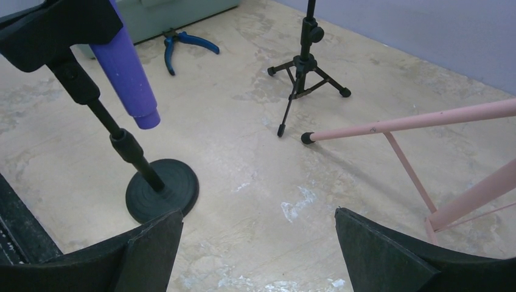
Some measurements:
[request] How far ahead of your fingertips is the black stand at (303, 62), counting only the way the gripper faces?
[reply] 325 mm
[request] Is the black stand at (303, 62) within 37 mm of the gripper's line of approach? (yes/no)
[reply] no
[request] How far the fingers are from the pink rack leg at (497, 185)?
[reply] 226 mm
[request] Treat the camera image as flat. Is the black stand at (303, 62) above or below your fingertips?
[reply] above
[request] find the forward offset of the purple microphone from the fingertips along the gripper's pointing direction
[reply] 121 mm
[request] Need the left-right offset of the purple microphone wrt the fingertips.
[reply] 113 mm to the left
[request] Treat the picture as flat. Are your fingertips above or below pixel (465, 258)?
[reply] above
